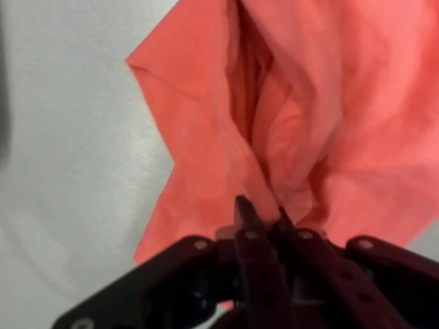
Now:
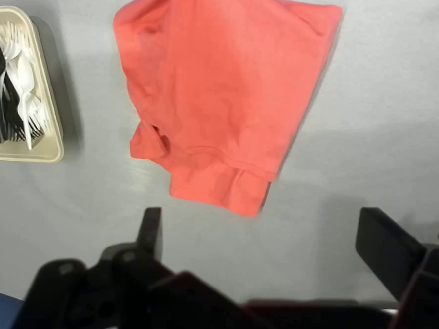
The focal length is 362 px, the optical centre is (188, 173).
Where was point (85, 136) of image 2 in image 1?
[12, 138]
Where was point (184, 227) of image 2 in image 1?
out of view
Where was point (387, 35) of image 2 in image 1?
out of view
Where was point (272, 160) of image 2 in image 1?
hidden
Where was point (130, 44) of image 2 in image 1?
out of view
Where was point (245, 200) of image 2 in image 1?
hidden
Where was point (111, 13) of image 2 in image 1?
out of view
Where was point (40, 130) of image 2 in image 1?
out of view
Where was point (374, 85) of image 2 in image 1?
out of view
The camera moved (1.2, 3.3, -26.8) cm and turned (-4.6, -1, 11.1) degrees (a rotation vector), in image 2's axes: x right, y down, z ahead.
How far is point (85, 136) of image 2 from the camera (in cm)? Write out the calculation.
Same point in image 1: (12, 138)
Lens distortion: small
Corrected for the turn = (12, 138) rotated by (4.6, 1, -11.1) degrees = (12, 143)
Shift in x = 12 - 85 = -73 px
Pixels from centre = 12 - 188 = -176 px
Depth = (focal length * move right - pixels from centre * move ahead) / shift = (362 * 1.2 - (-176) * (-26.8)) / (-73) = (434.4 - 4716.8) / (-73) = -4282.4 / (-73) = 58.7 cm
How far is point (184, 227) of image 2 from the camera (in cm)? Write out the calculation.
Same point in image 1: out of view, so can't triangulate
Depth: about 61.9 cm
